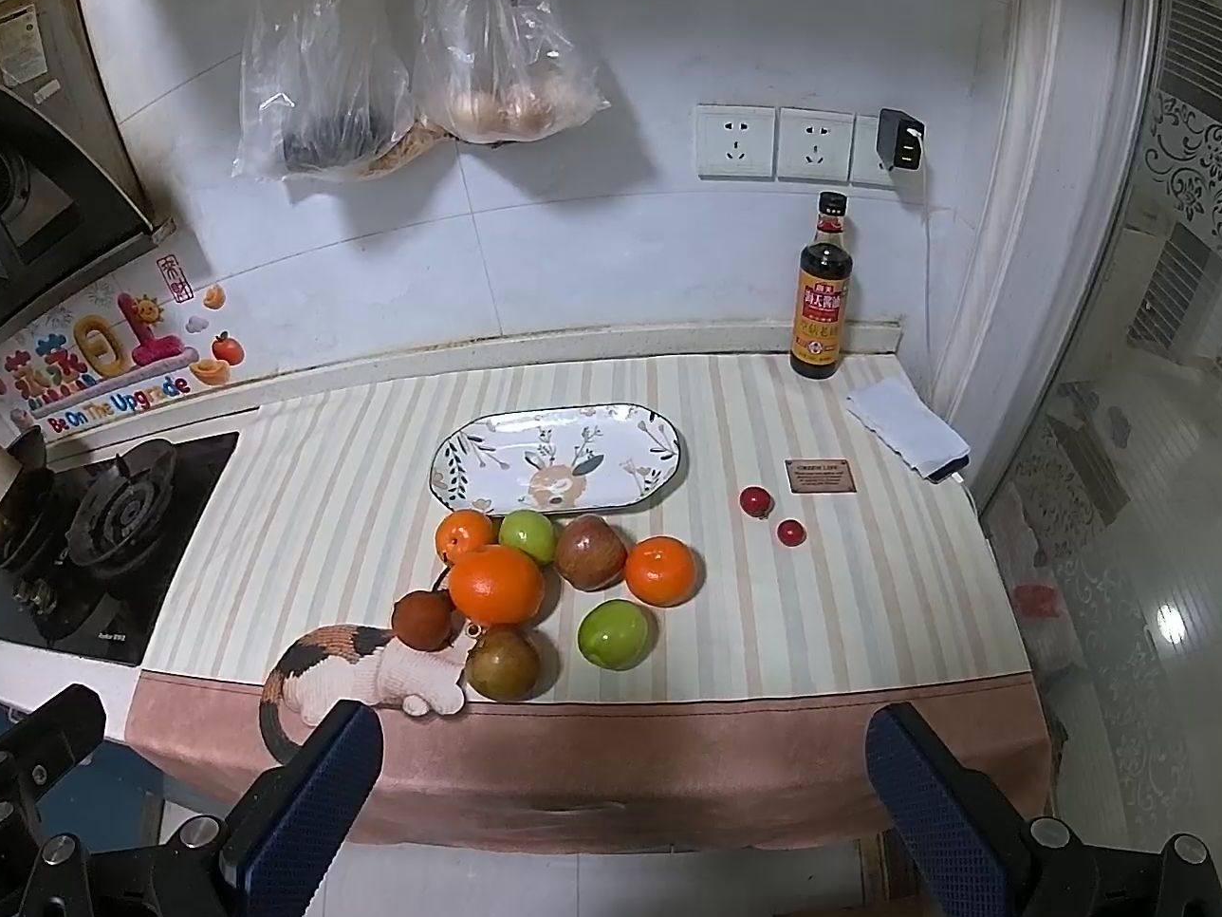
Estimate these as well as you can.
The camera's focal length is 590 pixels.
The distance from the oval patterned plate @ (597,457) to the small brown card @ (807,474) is 9.1 inches.
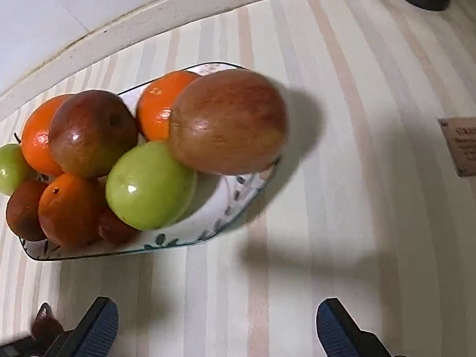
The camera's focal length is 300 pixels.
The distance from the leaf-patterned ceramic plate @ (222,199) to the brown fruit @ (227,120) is 2.7 inches.
